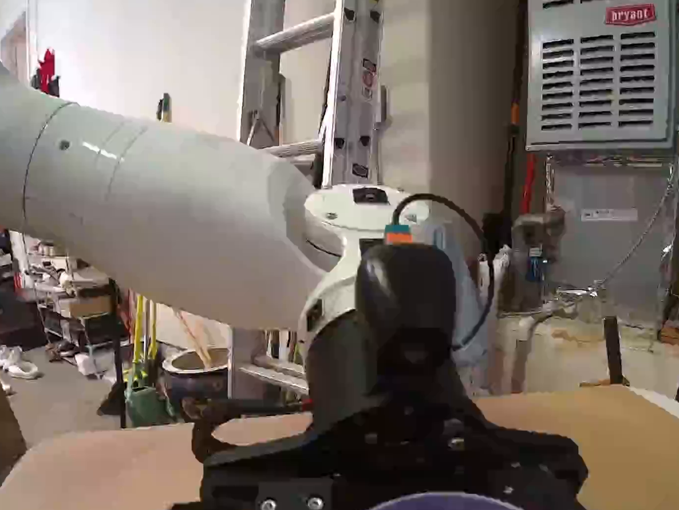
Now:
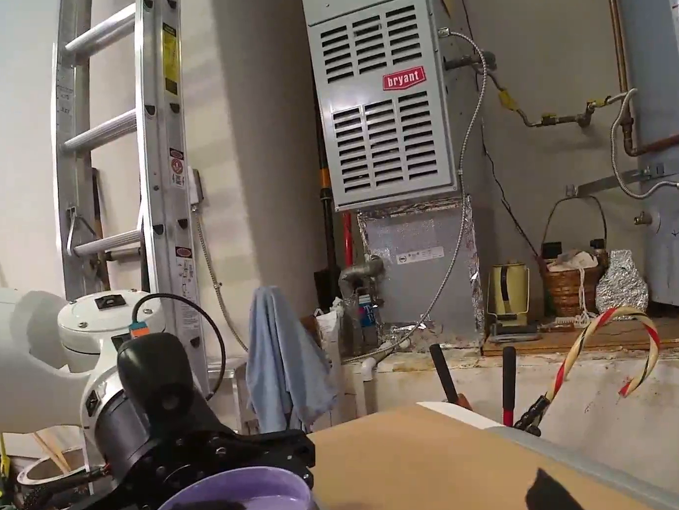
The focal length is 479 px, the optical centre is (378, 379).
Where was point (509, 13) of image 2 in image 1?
out of view
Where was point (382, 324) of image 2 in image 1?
[548, 282]
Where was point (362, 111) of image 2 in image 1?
[577, 43]
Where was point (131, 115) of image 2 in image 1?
[328, 18]
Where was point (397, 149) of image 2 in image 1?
[610, 91]
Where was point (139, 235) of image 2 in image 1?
[317, 147]
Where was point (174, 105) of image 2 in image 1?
[375, 12]
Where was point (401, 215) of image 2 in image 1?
[598, 166]
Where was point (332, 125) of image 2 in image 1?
[540, 54]
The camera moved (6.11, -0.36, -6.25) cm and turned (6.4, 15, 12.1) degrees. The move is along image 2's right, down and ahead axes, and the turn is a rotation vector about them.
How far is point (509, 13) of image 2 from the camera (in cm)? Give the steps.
In image 1: out of view, so can't triangulate
Depth by eye ≈ 163.3 cm
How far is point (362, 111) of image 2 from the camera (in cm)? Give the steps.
In image 1: (577, 43)
Lens distortion: too large to triangulate
Depth by eye ≈ 125.1 cm
